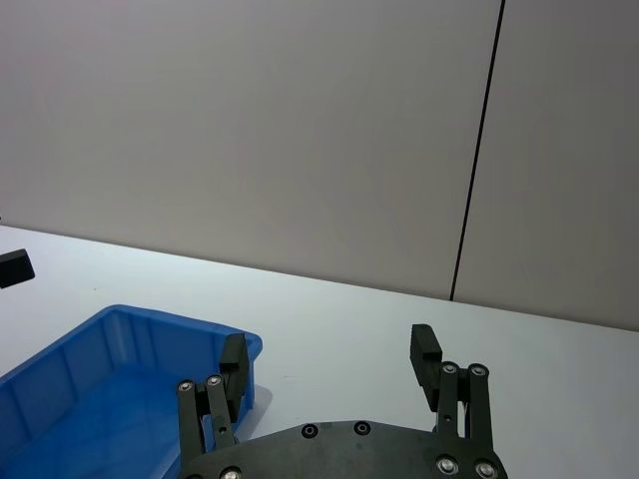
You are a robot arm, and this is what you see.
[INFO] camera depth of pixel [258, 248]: 63.9 cm.
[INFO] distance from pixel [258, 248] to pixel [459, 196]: 31.7 cm.
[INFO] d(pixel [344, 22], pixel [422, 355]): 44.6 cm.
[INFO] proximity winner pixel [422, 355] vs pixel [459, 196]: Pixel [422, 355].
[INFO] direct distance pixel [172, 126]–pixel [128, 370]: 35.7 cm.
